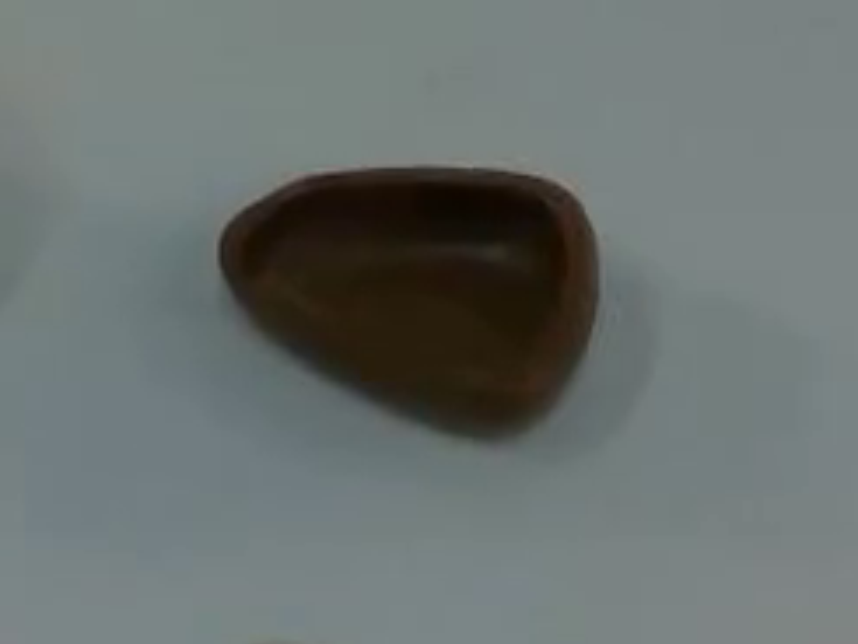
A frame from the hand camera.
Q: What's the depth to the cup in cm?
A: 54 centimeters
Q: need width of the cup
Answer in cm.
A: 9 centimeters
